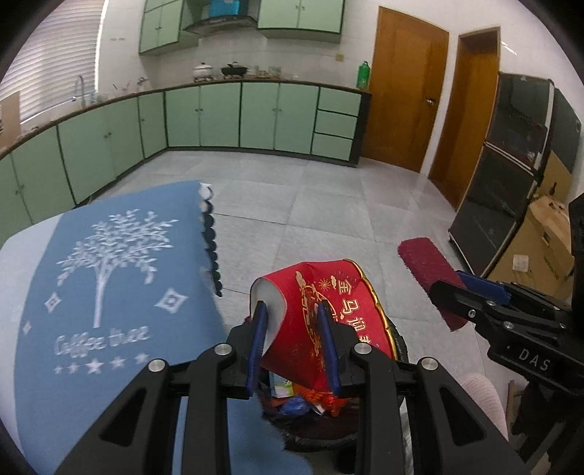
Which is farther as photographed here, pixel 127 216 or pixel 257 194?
pixel 257 194

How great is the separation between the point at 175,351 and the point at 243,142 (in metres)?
2.20

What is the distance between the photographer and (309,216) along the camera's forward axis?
4.114 feet

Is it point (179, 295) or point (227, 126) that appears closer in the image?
point (179, 295)

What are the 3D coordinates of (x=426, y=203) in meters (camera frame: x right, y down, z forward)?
(1.141, -0.384, 1.627)

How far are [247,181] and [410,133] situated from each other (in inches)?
77.73

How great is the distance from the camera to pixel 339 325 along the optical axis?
94 millimetres

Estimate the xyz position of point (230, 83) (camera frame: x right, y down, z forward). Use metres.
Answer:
(-0.570, -1.541, 1.610)

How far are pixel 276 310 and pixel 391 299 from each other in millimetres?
865

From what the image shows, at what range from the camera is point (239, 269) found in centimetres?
90.7

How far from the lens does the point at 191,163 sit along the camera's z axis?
1.80 meters

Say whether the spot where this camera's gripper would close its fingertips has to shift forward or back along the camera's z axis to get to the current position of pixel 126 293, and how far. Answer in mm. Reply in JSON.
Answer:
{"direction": "forward", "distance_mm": 56}

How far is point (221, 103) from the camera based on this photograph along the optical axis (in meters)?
1.75

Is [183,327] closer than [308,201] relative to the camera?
Yes

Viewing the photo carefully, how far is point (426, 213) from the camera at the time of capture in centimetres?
147.8

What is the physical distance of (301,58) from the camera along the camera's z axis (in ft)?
5.71

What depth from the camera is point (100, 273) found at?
0.20 metres

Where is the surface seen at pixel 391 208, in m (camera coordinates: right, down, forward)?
(0.705, -0.289, 1.454)

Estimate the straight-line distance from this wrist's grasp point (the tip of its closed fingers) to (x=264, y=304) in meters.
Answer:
0.03

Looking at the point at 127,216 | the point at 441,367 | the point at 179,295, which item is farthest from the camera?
the point at 127,216

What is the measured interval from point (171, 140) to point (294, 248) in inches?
82.21

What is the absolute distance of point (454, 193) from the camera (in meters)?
1.89

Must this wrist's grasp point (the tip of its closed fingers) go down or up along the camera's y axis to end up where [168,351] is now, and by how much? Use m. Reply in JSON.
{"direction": "down", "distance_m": 0.051}

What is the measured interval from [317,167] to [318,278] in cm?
190.1

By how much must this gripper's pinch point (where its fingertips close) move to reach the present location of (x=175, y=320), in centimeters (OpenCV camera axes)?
(-10.6, 3.0, 4.5)

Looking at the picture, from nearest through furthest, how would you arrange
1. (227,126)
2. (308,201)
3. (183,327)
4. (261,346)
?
(261,346) < (183,327) < (308,201) < (227,126)

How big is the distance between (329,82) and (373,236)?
1.86 m
